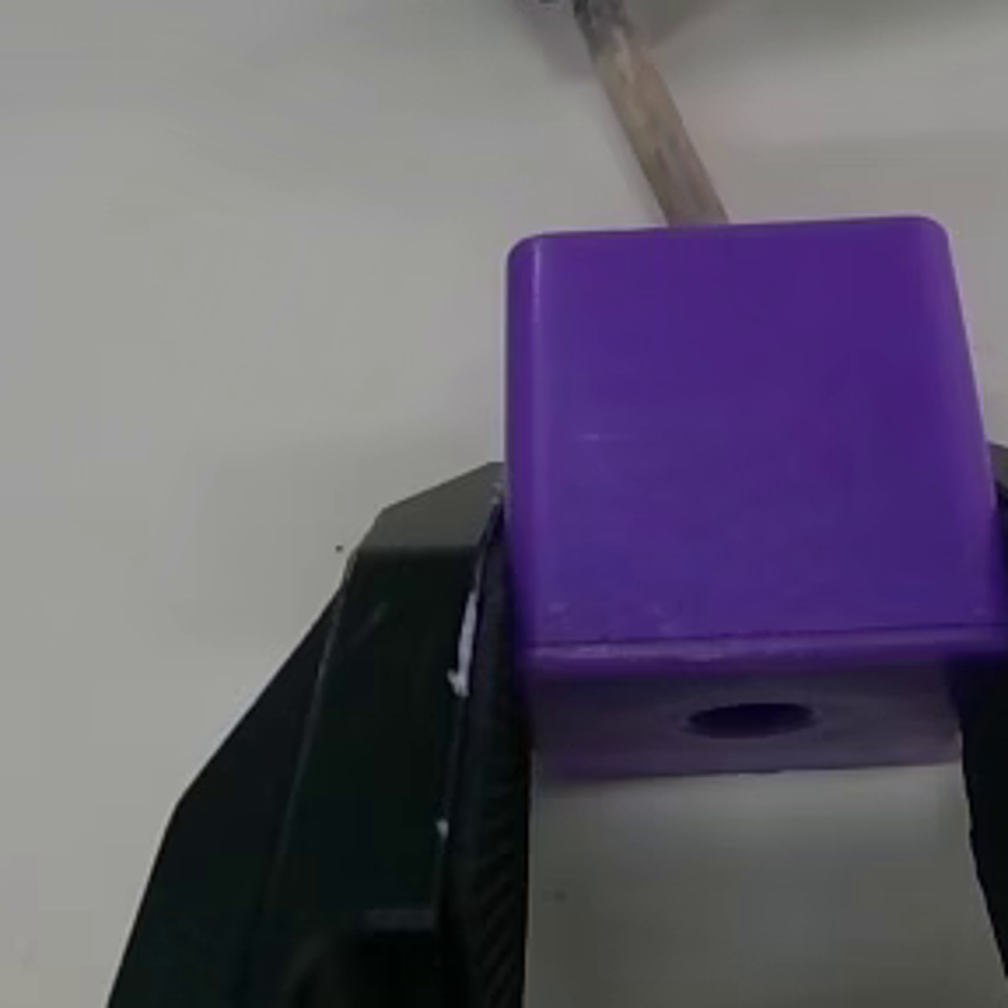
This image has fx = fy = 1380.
> Check whether the purple block measures more than 0.014 m from side to side. True or false?
true
